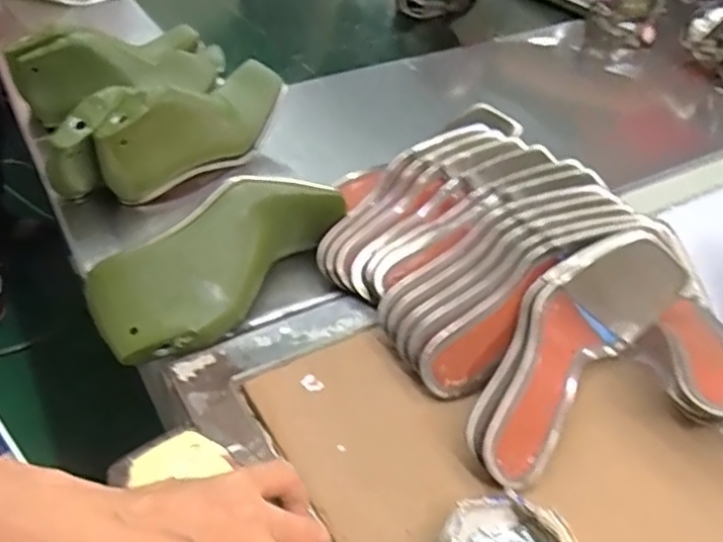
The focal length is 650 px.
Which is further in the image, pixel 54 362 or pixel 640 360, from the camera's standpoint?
pixel 54 362

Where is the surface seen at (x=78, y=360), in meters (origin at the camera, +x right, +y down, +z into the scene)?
(-0.664, 0.210, 1.483)

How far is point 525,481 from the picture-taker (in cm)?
42.8

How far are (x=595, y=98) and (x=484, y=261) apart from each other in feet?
2.238

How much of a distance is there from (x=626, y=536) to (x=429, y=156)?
360 millimetres

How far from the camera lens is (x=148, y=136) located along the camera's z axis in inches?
24.01

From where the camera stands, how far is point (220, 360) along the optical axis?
0.501 meters

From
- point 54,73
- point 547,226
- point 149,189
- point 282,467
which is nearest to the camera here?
point 282,467

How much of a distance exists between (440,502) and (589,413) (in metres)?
0.137

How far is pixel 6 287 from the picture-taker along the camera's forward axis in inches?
59.62

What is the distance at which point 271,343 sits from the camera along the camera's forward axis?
1.687 feet

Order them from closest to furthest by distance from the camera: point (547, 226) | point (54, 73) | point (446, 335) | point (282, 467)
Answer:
point (282, 467) → point (446, 335) → point (547, 226) → point (54, 73)

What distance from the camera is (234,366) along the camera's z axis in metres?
0.497

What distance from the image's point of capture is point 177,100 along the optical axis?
2.031 ft

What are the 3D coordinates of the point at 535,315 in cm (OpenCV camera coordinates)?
(12.6, 3.3, 48.4)

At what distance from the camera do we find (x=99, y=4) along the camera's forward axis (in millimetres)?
1044

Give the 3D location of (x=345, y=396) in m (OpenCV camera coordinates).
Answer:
(-0.012, 0.092, 0.477)

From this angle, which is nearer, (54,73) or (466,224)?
(466,224)

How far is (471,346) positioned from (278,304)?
0.552 ft

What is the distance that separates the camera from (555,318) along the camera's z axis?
1.604ft

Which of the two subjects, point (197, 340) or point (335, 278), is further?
point (335, 278)

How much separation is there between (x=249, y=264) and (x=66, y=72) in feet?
1.255

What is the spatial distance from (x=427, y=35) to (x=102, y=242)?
2.420ft
